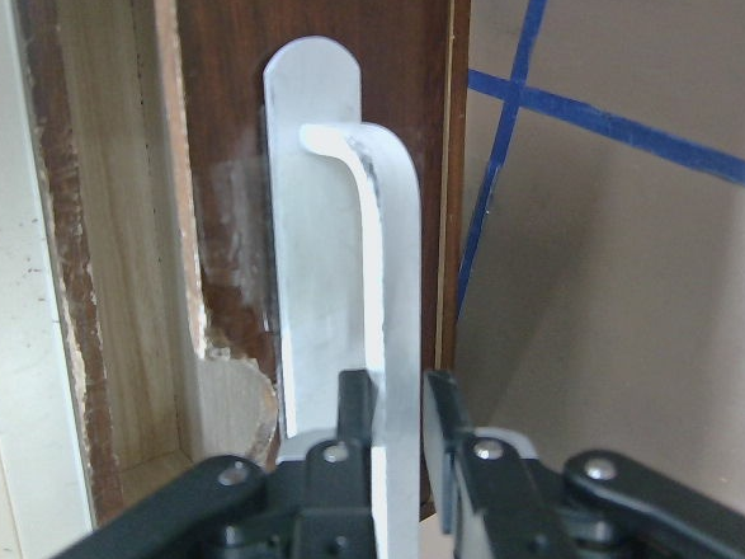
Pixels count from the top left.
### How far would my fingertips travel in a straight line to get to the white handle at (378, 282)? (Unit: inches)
About 1.5 in

